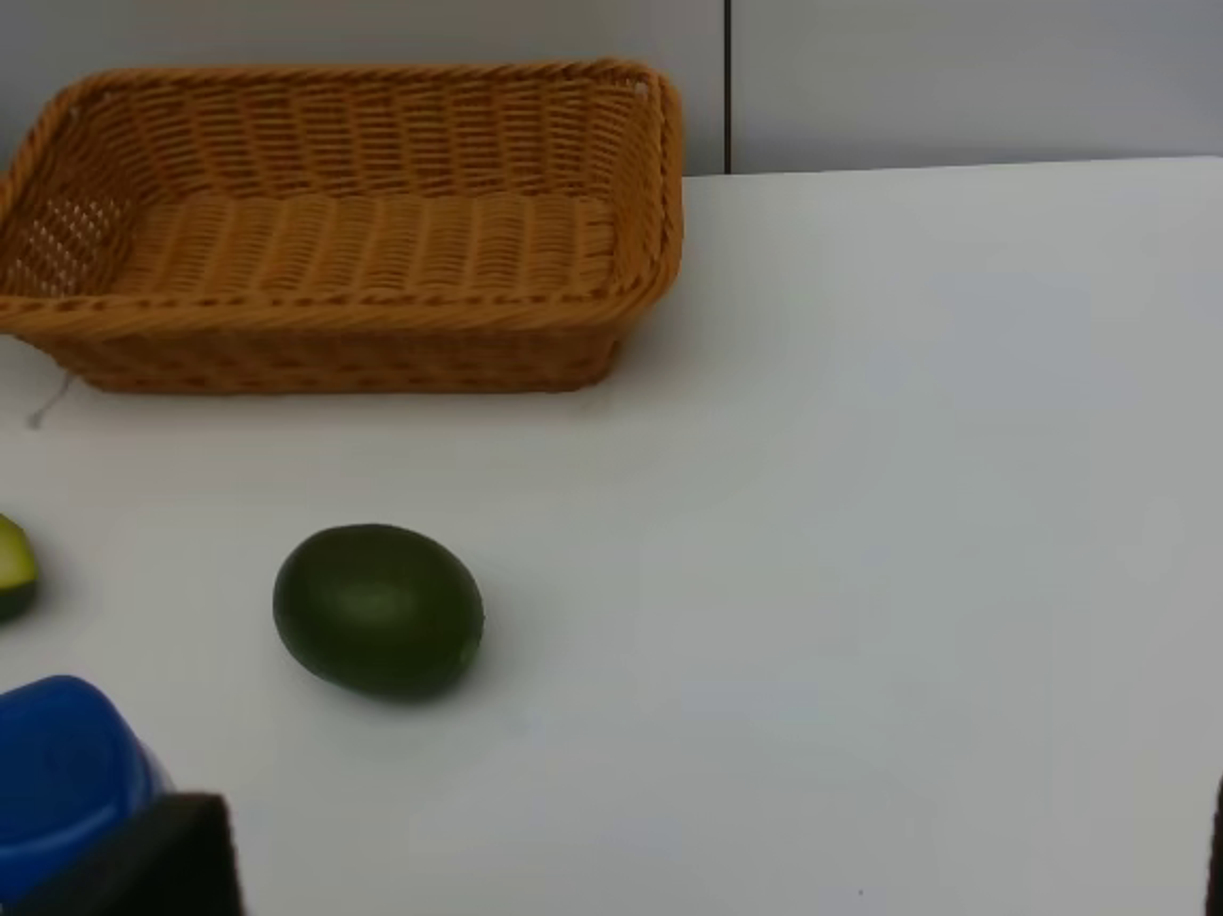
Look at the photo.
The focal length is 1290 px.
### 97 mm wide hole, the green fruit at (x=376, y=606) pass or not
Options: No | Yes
Yes

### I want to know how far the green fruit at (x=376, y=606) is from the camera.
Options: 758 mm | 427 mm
427 mm

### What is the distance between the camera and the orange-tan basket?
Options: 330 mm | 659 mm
659 mm

